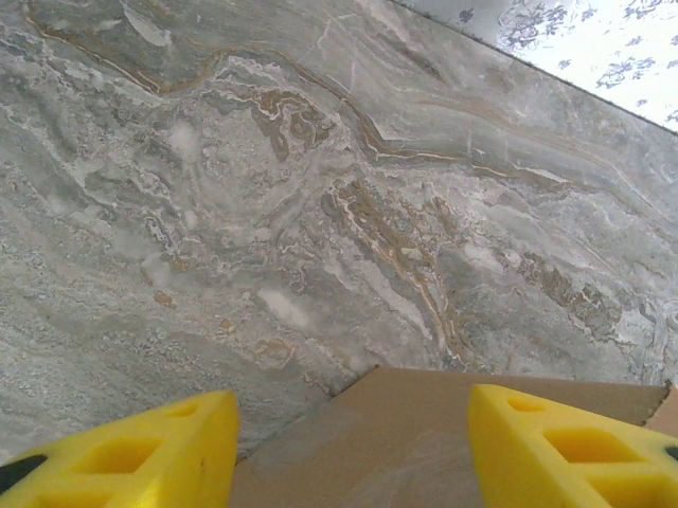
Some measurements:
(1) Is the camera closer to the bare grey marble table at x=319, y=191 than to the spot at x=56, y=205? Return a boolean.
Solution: False
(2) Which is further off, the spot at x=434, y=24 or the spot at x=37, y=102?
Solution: The spot at x=434, y=24
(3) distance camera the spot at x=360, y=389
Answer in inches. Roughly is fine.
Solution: 9 in
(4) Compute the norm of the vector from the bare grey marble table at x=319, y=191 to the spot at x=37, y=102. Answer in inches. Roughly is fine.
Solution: 6 in
